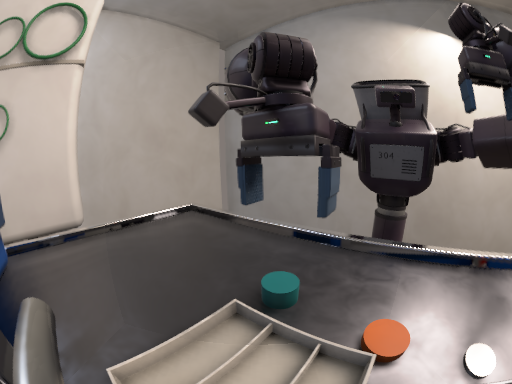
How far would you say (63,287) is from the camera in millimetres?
199

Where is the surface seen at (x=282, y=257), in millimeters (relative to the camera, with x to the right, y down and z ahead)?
(54, 133, 378)

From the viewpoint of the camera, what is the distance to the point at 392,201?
678mm

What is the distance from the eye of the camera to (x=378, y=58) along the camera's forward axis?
1.240 metres

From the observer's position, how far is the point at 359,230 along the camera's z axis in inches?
65.64

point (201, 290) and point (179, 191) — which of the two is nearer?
point (201, 290)

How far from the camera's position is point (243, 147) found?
227mm

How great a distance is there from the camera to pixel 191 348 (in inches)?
6.13

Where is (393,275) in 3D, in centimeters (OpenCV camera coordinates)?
(24.4, 14.8, 26.3)

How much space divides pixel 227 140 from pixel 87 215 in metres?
1.954

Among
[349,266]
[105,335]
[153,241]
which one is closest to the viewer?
[105,335]

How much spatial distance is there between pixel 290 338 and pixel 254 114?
25.6 centimetres

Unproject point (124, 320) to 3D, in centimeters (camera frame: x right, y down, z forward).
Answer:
(-17.9, 17.5, 18.0)

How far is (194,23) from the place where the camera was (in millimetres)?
1634

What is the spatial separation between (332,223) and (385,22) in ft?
7.097

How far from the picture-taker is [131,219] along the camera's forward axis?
1.799 ft

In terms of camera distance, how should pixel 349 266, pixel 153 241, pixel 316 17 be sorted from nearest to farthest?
1. pixel 349 266
2. pixel 153 241
3. pixel 316 17

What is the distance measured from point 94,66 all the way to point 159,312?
6.859 feet

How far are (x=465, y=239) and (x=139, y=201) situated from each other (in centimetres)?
312.7

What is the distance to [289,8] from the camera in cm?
144.2

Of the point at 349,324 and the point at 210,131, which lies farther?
the point at 210,131

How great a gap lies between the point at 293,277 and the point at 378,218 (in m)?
0.674

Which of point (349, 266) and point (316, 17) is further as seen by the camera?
point (316, 17)
